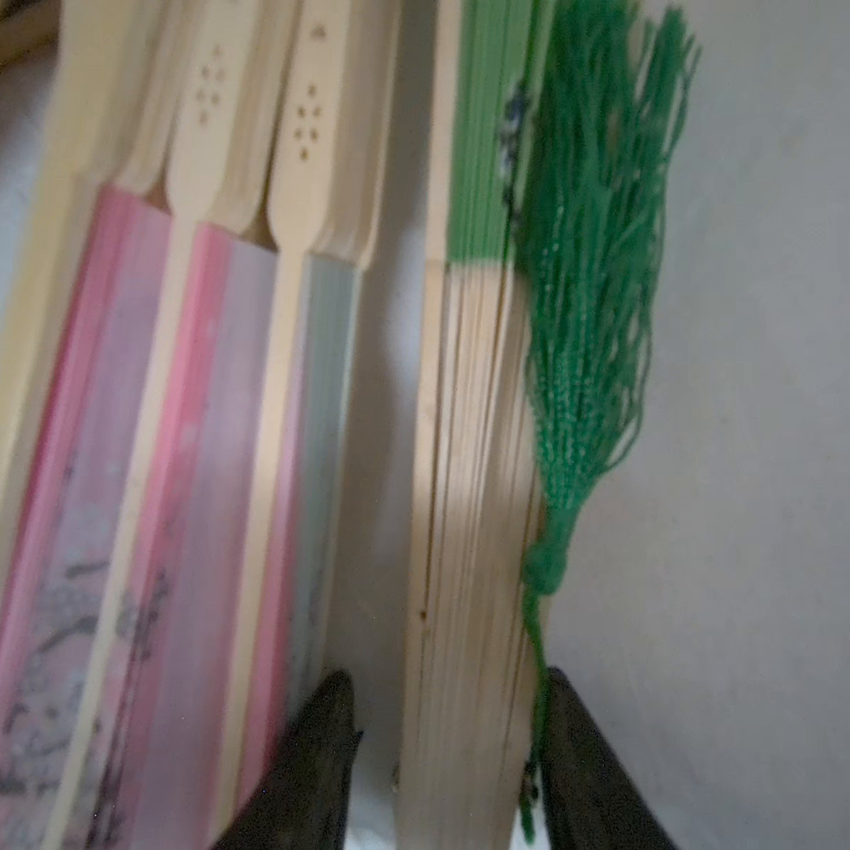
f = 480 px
### how much further does the gripper need to advance to be level with the green tassel
1) 1.6 centimetres
2) 3.0 centimetres
3) 0.8 centimetres
2)

### how much further does the gripper need to advance to be level with the bamboo folding fan at column 231, row 323
1.3 centimetres

### Is the gripper to the left of the green tassel in the image?
1) No
2) Yes
2)

### If I wanted my jaws lined up with the bamboo folding fan at column 231, row 323, how far would I slide sideways?
1) 3.6 centimetres left
2) 3.6 centimetres right
1)

### In the wrist camera's image, what's the vertical gap between the green tassel and the gripper's pointing direction?
1) 9.8 centimetres up
2) 9.8 centimetres down
1)

